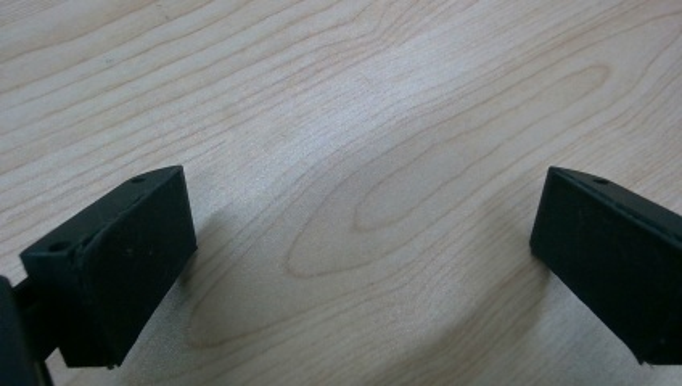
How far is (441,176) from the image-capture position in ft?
0.337

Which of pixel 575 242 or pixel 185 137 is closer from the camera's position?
pixel 575 242

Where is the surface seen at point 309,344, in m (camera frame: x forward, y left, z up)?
(0.085, 0.007, -0.037)

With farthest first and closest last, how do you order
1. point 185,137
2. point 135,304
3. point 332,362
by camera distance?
point 185,137 → point 332,362 → point 135,304

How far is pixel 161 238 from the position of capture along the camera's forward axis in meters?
0.070

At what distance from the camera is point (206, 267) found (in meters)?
0.092

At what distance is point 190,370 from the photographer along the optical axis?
3.25 inches

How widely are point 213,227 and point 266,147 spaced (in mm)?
28

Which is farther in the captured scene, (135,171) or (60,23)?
(60,23)

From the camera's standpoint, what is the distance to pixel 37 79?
0.370 feet

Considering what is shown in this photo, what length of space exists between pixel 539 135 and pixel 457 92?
1.13 inches

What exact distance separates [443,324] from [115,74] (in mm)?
126

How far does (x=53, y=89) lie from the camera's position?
0.366 feet

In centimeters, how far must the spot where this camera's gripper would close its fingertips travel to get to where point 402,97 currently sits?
3.9

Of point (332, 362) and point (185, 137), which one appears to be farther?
point (185, 137)

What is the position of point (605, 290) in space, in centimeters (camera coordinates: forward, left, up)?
(6.7, -5.2, -1.9)

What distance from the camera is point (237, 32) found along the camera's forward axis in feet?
0.399

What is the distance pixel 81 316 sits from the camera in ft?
0.172

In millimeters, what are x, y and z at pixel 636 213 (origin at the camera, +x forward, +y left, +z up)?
(61, -53, -4)

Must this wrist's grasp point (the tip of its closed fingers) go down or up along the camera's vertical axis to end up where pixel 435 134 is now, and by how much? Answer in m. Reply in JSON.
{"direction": "up", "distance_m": 0.025}

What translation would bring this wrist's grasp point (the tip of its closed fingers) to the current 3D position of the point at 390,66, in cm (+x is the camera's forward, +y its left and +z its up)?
(0.5, -0.6, 4.9)

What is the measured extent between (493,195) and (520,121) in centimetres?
2.9

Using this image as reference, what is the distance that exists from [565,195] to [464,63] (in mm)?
63

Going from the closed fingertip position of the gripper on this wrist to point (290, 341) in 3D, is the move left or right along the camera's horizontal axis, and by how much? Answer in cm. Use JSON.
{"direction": "left", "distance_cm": 2.3}

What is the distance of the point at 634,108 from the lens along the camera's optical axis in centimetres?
11.3

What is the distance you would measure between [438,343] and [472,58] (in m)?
0.092

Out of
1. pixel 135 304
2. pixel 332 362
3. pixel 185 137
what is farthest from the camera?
pixel 185 137
